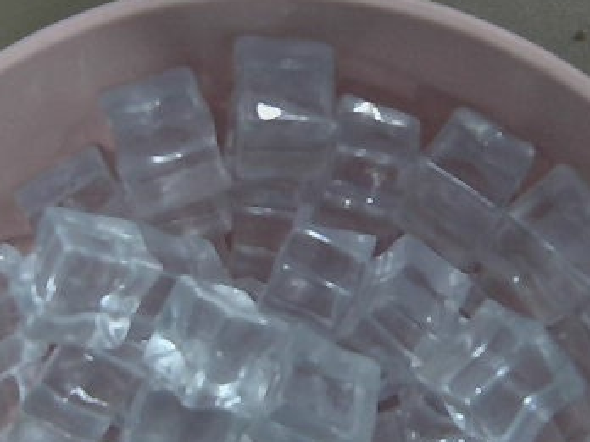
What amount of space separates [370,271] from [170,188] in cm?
4.9

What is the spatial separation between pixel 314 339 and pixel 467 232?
0.139 feet

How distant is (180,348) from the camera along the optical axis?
17.6 cm

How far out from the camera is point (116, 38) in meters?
0.152

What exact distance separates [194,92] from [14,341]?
0.070 metres

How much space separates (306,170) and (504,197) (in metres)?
0.043

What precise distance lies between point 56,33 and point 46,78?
1.2 centimetres

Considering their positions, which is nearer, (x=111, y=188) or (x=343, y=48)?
(x=343, y=48)

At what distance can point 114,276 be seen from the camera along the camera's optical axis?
0.172m

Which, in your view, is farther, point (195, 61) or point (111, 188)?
point (111, 188)

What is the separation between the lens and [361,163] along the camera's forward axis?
17.1 centimetres

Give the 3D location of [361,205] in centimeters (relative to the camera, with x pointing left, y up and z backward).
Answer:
(-1.5, 0.3, -17.6)

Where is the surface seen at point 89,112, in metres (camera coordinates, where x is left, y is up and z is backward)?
(0.045, 0.024, -0.174)

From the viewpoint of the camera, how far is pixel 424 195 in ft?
0.559

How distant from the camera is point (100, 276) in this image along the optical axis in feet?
0.561

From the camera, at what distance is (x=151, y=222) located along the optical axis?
181 mm

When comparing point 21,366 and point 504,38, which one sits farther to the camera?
point 21,366

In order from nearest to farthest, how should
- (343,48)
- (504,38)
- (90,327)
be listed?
(504,38) → (343,48) → (90,327)

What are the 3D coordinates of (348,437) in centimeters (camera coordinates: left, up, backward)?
(-1.2, -4.9, -17.7)

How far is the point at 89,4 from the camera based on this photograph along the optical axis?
0.256m

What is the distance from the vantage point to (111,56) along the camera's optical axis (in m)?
0.158

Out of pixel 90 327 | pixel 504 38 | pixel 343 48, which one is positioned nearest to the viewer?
pixel 504 38

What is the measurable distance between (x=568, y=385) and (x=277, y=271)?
0.070m
